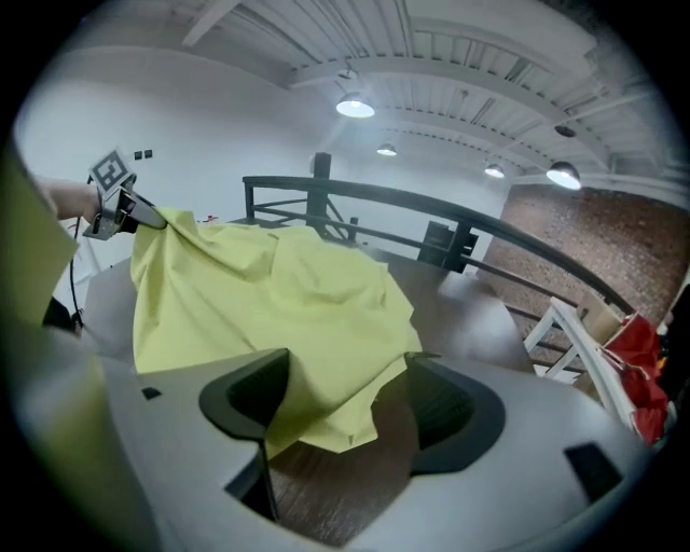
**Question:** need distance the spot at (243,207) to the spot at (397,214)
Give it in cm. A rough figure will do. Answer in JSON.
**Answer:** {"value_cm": 481}

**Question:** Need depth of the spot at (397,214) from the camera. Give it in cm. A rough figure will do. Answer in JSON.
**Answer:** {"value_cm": 542}

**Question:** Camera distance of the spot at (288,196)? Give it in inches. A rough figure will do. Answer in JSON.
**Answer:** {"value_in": 123}

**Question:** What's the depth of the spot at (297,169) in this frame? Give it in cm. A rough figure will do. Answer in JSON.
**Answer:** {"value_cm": 309}

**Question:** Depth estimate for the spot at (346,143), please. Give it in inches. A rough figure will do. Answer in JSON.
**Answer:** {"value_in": 174}

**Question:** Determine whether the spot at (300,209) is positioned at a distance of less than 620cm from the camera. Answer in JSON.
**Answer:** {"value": true}

